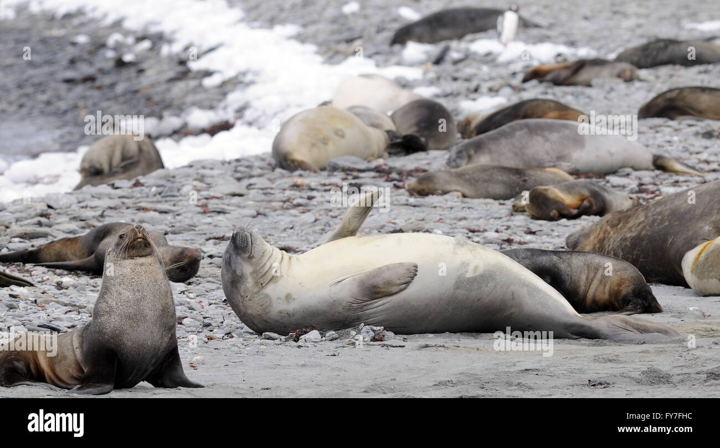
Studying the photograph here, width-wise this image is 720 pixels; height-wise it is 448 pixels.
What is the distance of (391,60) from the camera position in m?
16.4

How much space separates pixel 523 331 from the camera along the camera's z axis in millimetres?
4395

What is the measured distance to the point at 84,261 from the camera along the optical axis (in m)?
5.91

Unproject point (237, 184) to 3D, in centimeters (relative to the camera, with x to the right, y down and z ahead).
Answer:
(-124, -40, 902)

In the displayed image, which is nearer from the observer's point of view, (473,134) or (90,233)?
(90,233)

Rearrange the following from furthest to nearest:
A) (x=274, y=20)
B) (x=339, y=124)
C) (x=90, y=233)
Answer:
1. (x=274, y=20)
2. (x=339, y=124)
3. (x=90, y=233)

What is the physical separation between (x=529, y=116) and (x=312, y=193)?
3560 mm

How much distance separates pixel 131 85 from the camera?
17.7 metres

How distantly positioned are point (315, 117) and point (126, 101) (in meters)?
7.18

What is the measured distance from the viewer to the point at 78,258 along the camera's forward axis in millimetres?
6223

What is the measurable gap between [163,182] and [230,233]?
2351 millimetres

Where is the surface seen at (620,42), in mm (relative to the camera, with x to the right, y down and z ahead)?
(4691, -3267, 16156)

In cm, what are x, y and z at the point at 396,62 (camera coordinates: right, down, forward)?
(67, -291, 1619)

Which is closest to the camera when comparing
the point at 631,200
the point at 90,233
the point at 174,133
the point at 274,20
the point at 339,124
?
the point at 90,233

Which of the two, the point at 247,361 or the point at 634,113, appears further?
the point at 634,113

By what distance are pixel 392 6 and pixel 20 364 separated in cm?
1780

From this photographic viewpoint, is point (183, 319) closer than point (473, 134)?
Yes

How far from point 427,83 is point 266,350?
11174 millimetres

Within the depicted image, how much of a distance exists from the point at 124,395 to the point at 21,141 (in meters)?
12.5

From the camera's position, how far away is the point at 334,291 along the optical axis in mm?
4281

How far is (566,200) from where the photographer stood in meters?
7.64

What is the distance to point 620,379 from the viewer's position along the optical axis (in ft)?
10.8
